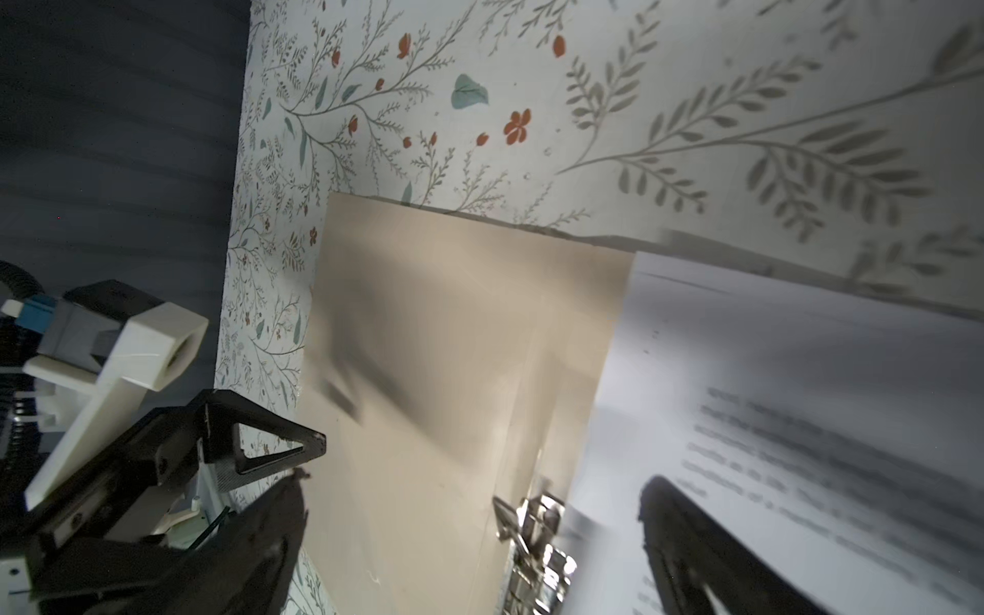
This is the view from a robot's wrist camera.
Prompt: To slide the metal clip at (541, 567) away from the page at (797, 400), which way do I push it, left or right, from the camera's view? Return JSON.
Response: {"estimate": "left"}

Prompt: For the page at (797, 400) and the metal clip at (541, 567) to be equally far from the camera by moving only the page at (797, 400), should the page at (797, 400) go toward the camera or away from the camera? Return JSON.
Response: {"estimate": "away from the camera"}

Prompt: Would the metal clip at (541, 567) need a longer hook than the page at (797, 400) to pull it in to the camera? Return JSON.
Response: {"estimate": "yes"}

Prompt: If a crop box centered on the metal clip at (541, 567) were slid until it was centered on the page at (797, 400), would it slide right or left? Return JSON.
Response: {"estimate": "right"}

